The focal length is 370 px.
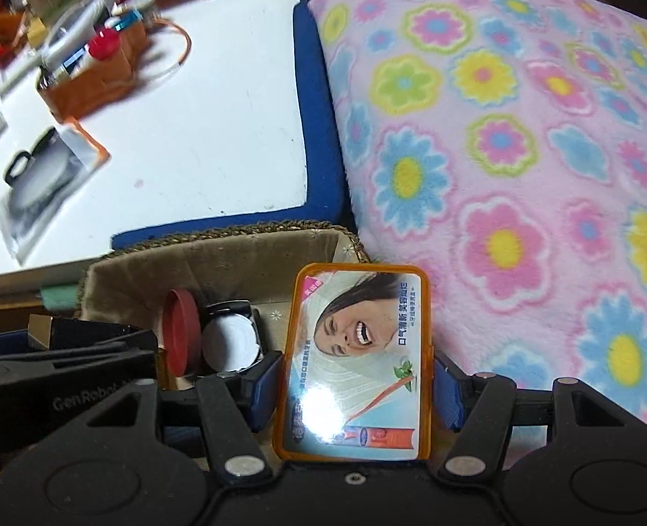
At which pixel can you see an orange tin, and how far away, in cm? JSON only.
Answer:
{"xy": [354, 362], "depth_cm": 12.3}

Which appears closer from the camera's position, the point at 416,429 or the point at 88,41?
the point at 416,429

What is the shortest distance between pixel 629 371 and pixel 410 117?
224 mm

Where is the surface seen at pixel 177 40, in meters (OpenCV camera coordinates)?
(-0.209, -0.307, 0.432)

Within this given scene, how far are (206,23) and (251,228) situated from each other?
15.00 inches

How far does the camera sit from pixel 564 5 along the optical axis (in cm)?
30.6

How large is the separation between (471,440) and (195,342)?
0.249 metres

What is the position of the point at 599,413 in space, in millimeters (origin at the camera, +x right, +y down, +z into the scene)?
(64, 36, 66)

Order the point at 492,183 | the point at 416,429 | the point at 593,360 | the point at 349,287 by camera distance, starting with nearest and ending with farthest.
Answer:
1. the point at 416,429
2. the point at 349,287
3. the point at 593,360
4. the point at 492,183

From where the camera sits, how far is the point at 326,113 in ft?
1.138

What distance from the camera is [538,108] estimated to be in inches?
8.95

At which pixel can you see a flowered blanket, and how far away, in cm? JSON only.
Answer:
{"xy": [550, 160], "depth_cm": 20.7}

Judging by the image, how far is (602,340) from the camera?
0.163m

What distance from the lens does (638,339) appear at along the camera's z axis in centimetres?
15.7

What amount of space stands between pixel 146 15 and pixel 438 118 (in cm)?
45.6

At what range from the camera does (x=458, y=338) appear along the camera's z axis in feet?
0.654

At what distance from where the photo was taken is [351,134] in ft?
1.007

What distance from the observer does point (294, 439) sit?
113 millimetres

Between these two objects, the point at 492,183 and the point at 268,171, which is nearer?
the point at 492,183
